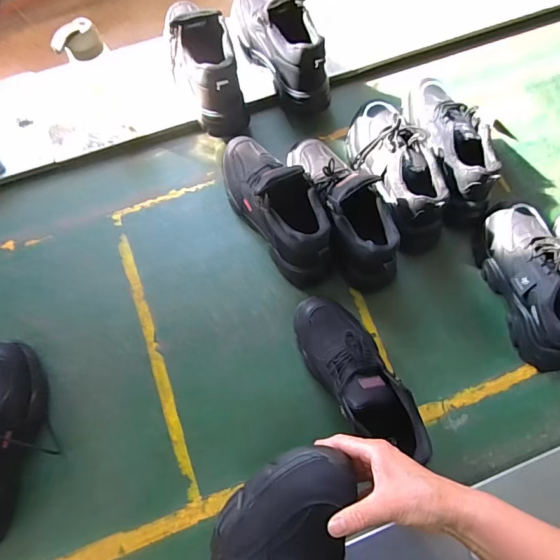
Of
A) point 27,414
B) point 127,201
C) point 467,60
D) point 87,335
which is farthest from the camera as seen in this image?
point 467,60

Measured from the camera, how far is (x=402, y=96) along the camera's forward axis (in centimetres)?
87.7

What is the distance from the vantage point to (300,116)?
2.912ft

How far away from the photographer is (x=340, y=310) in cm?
70.3

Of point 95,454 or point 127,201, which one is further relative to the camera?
point 127,201

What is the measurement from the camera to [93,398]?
2.332 ft

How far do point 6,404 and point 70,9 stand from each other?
2.145m

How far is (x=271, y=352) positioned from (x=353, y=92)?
60.2 centimetres

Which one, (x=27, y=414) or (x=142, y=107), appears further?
(x=142, y=107)

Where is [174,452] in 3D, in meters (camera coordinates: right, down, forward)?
(-0.170, 0.279, 0.684)

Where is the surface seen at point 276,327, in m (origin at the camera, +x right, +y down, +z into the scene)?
(-0.005, 0.084, 0.749)

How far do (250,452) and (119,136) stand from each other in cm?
64.7

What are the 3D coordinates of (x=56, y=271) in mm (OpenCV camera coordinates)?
(-411, -16, 791)

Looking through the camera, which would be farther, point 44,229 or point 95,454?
point 44,229

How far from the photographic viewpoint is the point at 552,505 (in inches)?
27.39

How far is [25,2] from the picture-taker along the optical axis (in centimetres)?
199.7

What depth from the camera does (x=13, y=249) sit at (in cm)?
79.8

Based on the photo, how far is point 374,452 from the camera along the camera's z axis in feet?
1.388

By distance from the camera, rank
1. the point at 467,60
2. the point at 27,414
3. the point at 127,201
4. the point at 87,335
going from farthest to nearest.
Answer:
the point at 467,60 > the point at 127,201 > the point at 87,335 > the point at 27,414

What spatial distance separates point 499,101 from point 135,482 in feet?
3.448

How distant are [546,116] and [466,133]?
1.063ft

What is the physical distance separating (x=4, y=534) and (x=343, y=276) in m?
0.669

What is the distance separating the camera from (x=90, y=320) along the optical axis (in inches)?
29.92
